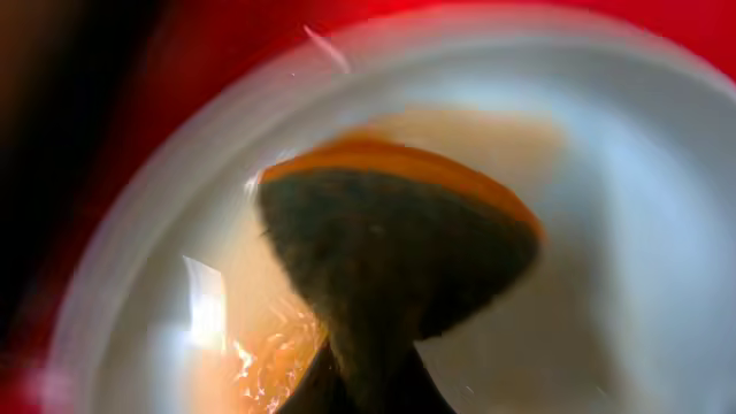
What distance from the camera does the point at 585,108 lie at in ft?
0.287

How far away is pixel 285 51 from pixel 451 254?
0.060 meters

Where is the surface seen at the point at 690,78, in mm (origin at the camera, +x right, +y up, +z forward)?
(77, 31, 88)

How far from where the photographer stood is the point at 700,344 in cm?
10.3

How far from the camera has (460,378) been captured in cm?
10.1

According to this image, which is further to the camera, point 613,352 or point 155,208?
point 613,352

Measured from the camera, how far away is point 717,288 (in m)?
0.100

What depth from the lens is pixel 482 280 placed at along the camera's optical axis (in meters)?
0.096

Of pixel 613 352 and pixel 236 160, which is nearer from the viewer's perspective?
pixel 236 160

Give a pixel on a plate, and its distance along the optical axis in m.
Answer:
[644,230], 0.096 m

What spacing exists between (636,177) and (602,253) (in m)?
0.021

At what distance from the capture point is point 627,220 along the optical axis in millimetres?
95

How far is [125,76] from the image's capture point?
0.077 m

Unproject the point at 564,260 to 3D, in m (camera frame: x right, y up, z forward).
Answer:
(0.051, -0.014, 0.097)

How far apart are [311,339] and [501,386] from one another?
5.5 centimetres

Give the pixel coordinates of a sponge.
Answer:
(391,253)

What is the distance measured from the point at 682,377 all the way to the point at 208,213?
0.447 ft

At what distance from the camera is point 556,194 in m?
0.092
